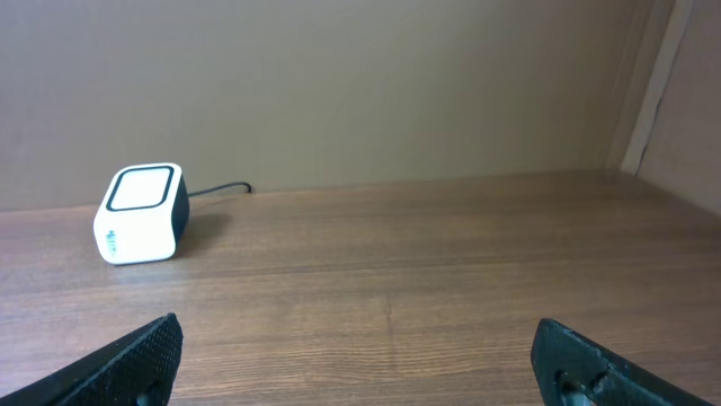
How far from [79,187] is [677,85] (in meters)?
0.966

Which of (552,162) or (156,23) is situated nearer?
(156,23)

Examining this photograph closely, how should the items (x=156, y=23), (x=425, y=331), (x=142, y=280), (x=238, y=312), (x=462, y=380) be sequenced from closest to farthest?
(x=462, y=380) < (x=425, y=331) < (x=238, y=312) < (x=142, y=280) < (x=156, y=23)

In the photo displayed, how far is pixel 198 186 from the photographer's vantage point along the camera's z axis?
24.22 inches

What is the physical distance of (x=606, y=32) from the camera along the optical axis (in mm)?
554

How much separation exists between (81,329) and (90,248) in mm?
172

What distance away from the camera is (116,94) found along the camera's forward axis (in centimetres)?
53.9

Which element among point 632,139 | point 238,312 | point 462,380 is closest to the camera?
point 462,380

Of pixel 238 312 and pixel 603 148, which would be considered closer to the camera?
pixel 238 312

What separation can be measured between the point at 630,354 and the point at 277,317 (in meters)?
0.309

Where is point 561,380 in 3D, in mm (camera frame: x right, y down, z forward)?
(46, 41, 82)

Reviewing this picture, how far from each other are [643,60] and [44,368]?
2.806ft

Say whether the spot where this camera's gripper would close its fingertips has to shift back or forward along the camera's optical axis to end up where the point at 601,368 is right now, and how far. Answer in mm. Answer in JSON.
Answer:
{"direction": "back", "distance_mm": 26}

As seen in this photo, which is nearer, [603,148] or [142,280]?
[142,280]

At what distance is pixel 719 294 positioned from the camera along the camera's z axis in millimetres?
360

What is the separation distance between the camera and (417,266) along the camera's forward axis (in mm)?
420

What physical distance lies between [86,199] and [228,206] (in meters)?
0.254

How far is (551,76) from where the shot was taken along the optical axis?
57.8cm

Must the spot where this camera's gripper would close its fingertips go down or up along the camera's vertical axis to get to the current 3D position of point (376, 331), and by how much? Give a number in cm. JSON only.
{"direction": "down", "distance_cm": 8.3}

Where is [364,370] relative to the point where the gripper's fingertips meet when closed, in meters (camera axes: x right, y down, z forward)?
(0.006, 0.102, 0.201)

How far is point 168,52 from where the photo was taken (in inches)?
20.47

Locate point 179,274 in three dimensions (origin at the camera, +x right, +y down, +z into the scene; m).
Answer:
(-0.206, 0.085, 0.423)

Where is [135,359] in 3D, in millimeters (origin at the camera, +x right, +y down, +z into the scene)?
(-46, 33, 76)

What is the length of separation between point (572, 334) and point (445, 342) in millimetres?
259

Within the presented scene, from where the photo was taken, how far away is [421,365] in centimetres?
29.7

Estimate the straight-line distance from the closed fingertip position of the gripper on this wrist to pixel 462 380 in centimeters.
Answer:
23.2

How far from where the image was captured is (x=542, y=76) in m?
0.577
